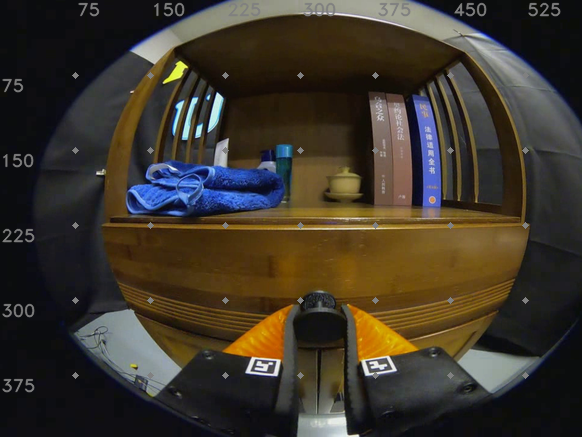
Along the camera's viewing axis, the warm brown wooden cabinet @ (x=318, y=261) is 13.5 centimeters out.
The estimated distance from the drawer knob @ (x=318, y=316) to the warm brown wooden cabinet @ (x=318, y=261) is 4.4 centimeters.
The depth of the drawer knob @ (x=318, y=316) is 10.7 centimeters.
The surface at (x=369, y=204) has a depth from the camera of 34.7 centimeters.
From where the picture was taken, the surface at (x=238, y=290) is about 14.4 centimeters away.
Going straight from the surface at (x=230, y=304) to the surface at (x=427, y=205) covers 35.1 centimeters.
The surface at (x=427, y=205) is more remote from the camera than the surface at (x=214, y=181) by 10.1 centimeters.
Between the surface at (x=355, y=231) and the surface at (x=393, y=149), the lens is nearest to the surface at (x=355, y=231).
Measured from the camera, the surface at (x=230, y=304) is 14.6 centimeters away.
